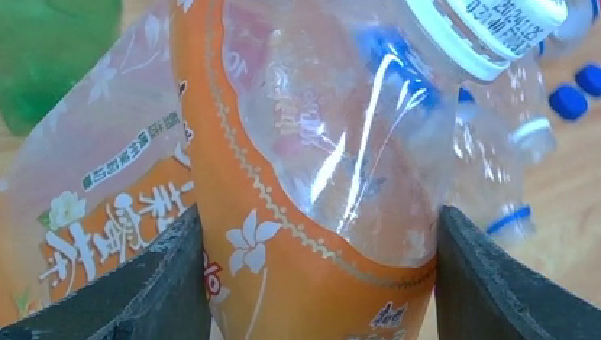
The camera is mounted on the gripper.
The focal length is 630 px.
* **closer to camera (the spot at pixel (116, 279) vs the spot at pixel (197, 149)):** the spot at pixel (116, 279)
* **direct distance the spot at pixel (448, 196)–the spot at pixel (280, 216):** 3.7 cm
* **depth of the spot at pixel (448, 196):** 13.1 cm
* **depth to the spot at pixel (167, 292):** 9.8 cm
